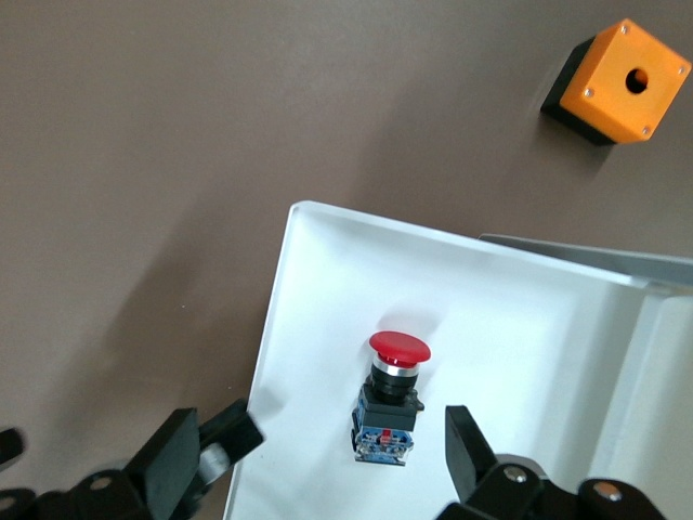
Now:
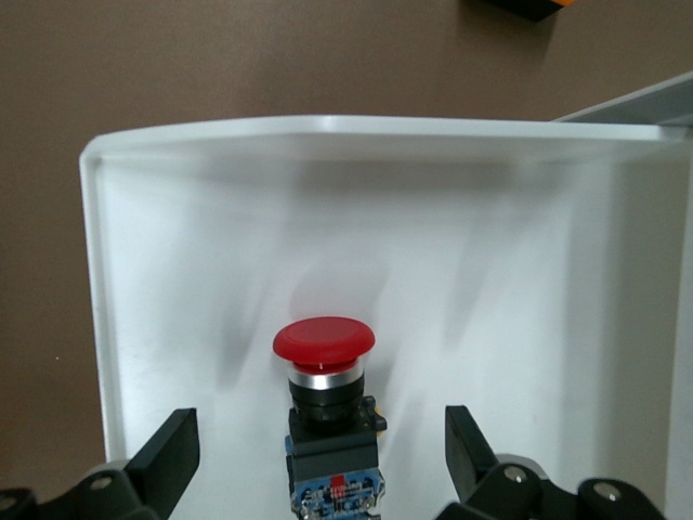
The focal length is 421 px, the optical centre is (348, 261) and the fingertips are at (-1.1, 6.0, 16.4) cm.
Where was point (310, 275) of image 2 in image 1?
[399, 304]
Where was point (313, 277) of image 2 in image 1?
[400, 306]
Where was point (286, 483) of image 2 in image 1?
[350, 425]
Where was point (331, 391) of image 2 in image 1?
[397, 378]
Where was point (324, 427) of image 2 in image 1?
[386, 398]
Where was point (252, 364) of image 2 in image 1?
[347, 348]
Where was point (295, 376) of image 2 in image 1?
[377, 362]
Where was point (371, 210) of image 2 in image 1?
[447, 276]
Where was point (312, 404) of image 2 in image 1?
[384, 382]
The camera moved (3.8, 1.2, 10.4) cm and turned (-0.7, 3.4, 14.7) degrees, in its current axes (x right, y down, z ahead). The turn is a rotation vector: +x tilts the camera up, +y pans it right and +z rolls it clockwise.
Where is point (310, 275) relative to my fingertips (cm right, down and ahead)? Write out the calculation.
In image 1: (399, 304)
Lens distortion: small
Corrected for the turn = (399, 304) rotated by (0.7, -3.4, -14.7) degrees = (383, 288)
Shift in x = 383 - 310 = 73 px
Pixels from centre = 383 - 348 = 35 px
Depth = (focal length * move right - pixels from centre * move ahead) / shift = (421 * 3.8 - 35 * 10.4) / 73 = (1599.8 - 364) / 73 = 1235.8 / 73 = 16.9 cm
Right of the camera = (x - centre x) * depth / focal length = (310 - 348) * 16.9 / 421 = -1.5 cm
Down from the camera = (y - centre y) * depth / focal length = (275 - 261) * 16.9 / 421 = 0.6 cm
Offset = (right, down, depth) - fingertips = (-1.5, 0.6, 16.9) - (-1.1, 6.0, 16.4) = (-0.4, -5.4, 0.5) cm
Between the fingers? no
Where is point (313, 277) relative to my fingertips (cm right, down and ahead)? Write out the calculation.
In image 1: (400, 306)
Lens distortion: small
Corrected for the turn = (400, 306) rotated by (0.7, -3.4, -14.7) degrees = (384, 289)
Shift in x = 384 - 313 = 71 px
Pixels from centre = 384 - 348 = 36 px
Depth = (focal length * move right - pixels from centre * move ahead) / shift = (421 * 3.8 - 36 * 10.4) / 71 = (1599.8 - 374.4) / 71 = 1225.4 / 71 = 17.3 cm
Right of the camera = (x - centre x) * depth / focal length = (313 - 348) * 17.3 / 421 = -1.4 cm
Down from the camera = (y - centre y) * depth / focal length = (277 - 261) * 17.3 / 421 = 0.7 cm
Offset = (right, down, depth) - fingertips = (-1.4, 0.7, 17.3) - (-1.1, 6.0, 16.4) = (-0.3, -5.3, 0.9) cm
Between the fingers? no
